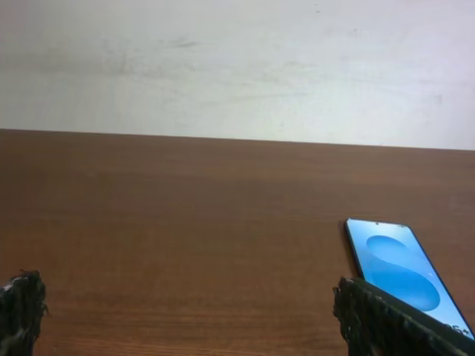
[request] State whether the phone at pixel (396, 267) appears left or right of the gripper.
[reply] right
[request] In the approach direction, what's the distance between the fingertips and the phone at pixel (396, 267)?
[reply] 18.5 centimetres
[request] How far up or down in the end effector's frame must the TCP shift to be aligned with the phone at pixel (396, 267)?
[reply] 15.5 centimetres down
